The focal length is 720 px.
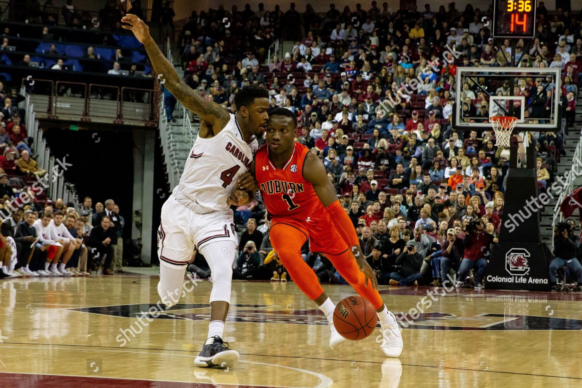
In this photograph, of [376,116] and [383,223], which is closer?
[383,223]

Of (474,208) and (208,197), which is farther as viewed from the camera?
(474,208)

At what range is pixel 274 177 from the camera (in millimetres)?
5527

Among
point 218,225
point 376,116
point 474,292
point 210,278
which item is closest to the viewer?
point 218,225

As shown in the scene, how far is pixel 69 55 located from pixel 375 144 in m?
10.1

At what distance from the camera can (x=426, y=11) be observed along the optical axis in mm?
23062

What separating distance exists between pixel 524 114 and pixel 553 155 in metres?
3.66

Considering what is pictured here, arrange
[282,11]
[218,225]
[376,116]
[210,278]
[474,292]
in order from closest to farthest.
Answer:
[218,225]
[474,292]
[210,278]
[376,116]
[282,11]

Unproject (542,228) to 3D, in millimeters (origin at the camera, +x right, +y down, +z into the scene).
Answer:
(5691, 777, 16281)

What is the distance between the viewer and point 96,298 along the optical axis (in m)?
9.84

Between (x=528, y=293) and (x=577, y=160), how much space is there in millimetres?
5000

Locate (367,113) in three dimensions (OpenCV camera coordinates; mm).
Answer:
(2081, -2175, 19547)

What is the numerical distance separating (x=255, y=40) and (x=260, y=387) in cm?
2148

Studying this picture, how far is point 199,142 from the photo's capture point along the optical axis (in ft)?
17.1

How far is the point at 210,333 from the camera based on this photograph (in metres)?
4.75

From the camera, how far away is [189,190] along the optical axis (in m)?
5.18

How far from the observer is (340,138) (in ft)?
60.9

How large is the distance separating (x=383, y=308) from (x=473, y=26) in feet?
58.8

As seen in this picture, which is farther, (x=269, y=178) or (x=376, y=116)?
(x=376, y=116)

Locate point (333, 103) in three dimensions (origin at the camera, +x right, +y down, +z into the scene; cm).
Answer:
(118, -253, 2017)

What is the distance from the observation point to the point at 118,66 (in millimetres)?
21609

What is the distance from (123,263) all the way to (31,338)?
50.7 ft

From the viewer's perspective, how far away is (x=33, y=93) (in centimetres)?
2075
